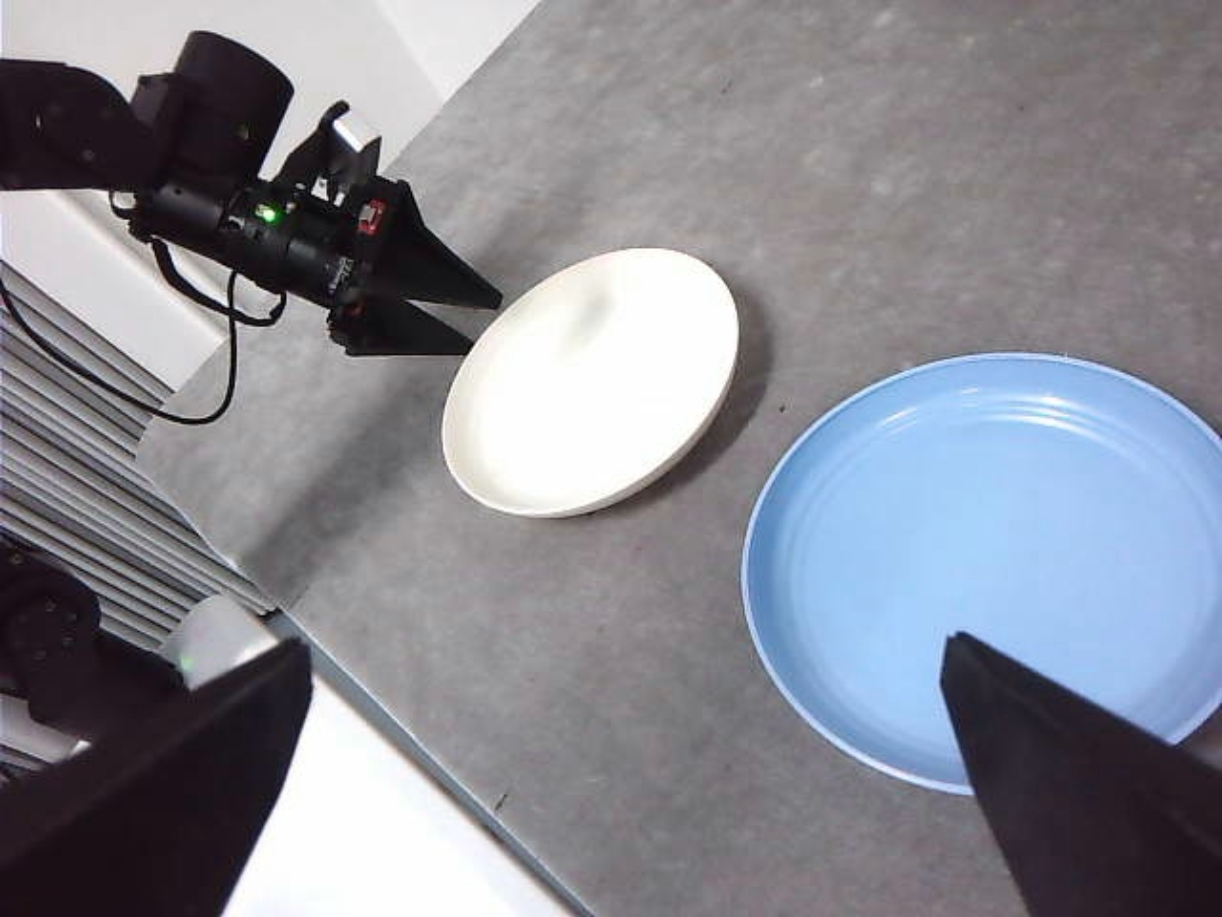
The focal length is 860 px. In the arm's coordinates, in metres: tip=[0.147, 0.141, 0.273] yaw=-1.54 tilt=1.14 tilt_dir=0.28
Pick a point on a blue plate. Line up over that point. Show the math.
Blue plate: pixel (993, 562)
Spot straight below the gripper: below the picture
Offset right in the picture ≈ 0.048 m
Offset up in the picture ≈ 0.148 m
Picture right, in the arm's axes = (cos(yaw), sin(yaw)) = (cos(-1.54), sin(-1.54)) = (0.031, -1.000)
Picture up, in the arm's axes = (-sin(yaw), cos(yaw)) = (1.000, 0.031)
Move = offset right × picture right + offset up × picture up = 0.048 × (0.031, -1.000) + 0.148 × (1.000, 0.031) = (0.149, -0.043) m
Target = tip + move = (0.147, 0.141) + (0.149, -0.043) = (0.296, 0.098) m
Length of the move = √(0.149² + (-0.043)²) = 0.155 m
Lined up before the move (within 0.02 m)? 0.155 ≥ 0.02, so no
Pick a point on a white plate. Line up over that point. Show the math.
White plate: pixel (594, 383)
Spot straight below the gripper: below the picture
Offset right in the picture ≈ -0.144 m
Offset up in the picture ≈ 0.328 m
Picture right, in the arm's axes = (cos(yaw), sin(yaw)) = (cos(-1.54), sin(-1.54)) = (0.031, -1.000)
Picture up, in the arm's axes = (-sin(yaw), cos(yaw)) = (1.000, 0.031)
Move = offset right × picture right + offset up × picture up = -0.144 × (0.031, -1.000) + 0.328 × (1.000, 0.031) = (0.324, 0.154) m
Target = tip + move = (0.147, 0.141) + (0.324, 0.154) = (0.471, 0.295) m
Length of the move = √(0.324² + 0.154²) = 0.359 m
Lined up before the move (within 0.02 m)? 0.359 ≥ 0.02, so no
